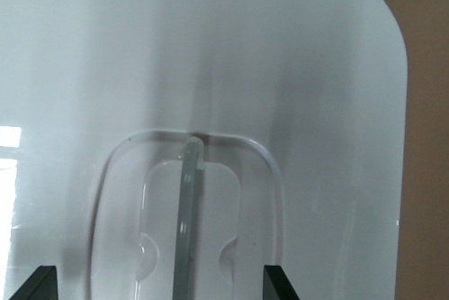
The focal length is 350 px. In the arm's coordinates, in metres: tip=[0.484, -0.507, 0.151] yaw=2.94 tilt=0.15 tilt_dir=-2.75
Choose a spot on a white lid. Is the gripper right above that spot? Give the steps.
White lid: at (54, 102)
Where the gripper would land: (158, 260)
Gap right in the picture ≈ -0.050 m
Gap up in the picture ≈ 0.083 m
Picture right, in the arm's axes = (cos(yaw), sin(yaw)) = (cos(2.94), sin(2.94)) = (-0.980, 0.200)
Picture up, in the arm's axes = (-sin(yaw), cos(yaw)) = (-0.200, -0.980)
Move = gap right × picture right + gap up × picture up = -0.050 × (-0.980, 0.200) + 0.083 × (-0.200, -0.980) = (0.032, -0.091) m
New position = tip + move = (0.484, -0.507) + (0.032, -0.091) = (0.516, -0.598) m
Length of the move = √(0.032² + (-0.091)²) = 0.096 m
Lined up (within 0.02 m)? 0.096 ≥ 0.02, so no
